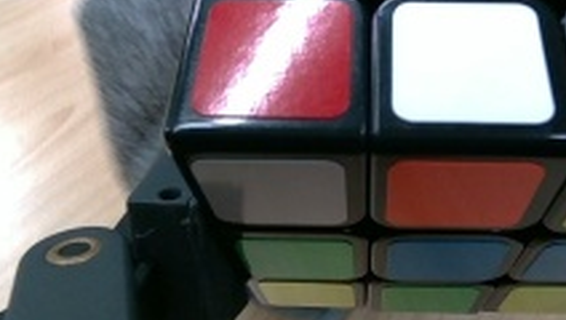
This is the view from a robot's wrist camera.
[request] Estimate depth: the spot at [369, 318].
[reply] The z-distance from the camera to the spot at [369, 318] is 8.3 inches.
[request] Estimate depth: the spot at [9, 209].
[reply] The z-distance from the camera to the spot at [9, 209] is 10.6 inches.
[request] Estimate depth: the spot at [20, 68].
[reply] The z-distance from the camera to the spot at [20, 68] is 14.0 inches.
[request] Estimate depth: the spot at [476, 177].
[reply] The z-distance from the camera to the spot at [476, 177] is 2.0 inches.
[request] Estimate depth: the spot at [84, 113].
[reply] The z-distance from the camera to the spot at [84, 113] is 12.5 inches.
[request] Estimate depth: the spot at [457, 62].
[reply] The z-distance from the camera to the spot at [457, 62] is 2.0 inches.
